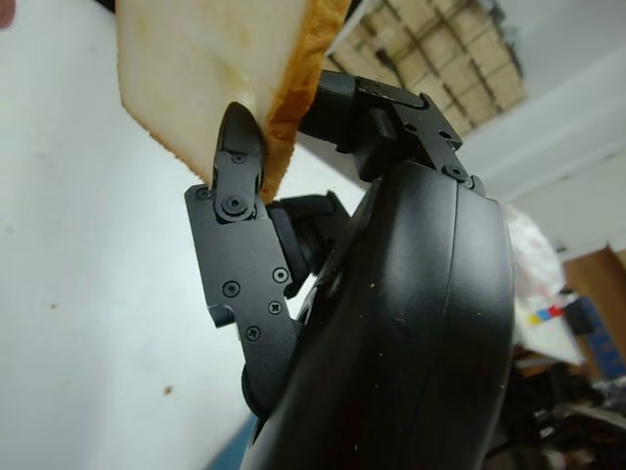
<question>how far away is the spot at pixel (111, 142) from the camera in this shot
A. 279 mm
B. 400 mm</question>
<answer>A.</answer>
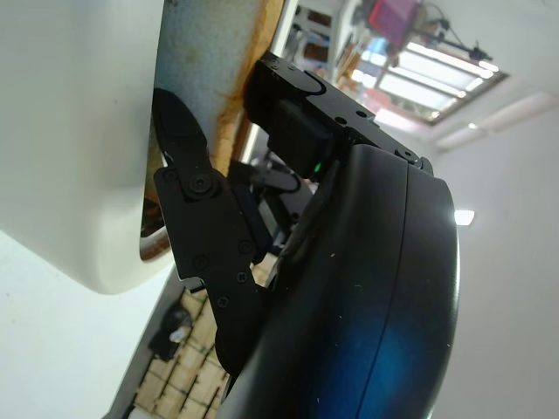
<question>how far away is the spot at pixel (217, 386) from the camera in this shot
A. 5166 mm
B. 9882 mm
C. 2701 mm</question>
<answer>C.</answer>
